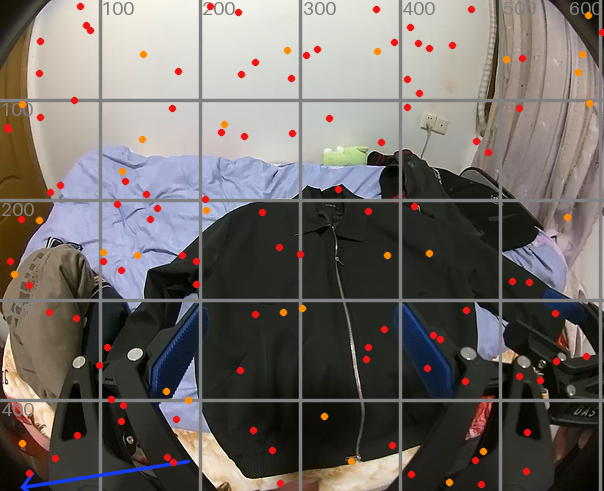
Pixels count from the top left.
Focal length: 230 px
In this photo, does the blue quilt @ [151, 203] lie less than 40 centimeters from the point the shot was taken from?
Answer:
no
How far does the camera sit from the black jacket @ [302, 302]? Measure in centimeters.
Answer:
38.7 centimeters
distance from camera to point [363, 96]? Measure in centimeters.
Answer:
82.1 centimeters
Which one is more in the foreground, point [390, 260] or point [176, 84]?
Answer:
point [390, 260]
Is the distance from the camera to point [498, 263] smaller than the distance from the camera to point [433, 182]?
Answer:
yes
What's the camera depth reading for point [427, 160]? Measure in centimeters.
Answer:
105.5 centimeters
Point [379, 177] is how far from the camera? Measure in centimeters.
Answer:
75.3 centimeters
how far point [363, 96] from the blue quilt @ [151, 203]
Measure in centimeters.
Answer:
91.0 centimeters
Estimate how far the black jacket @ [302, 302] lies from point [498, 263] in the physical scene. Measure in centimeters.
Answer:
54.1 centimeters
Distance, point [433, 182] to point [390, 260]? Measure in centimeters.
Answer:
47.1 centimeters
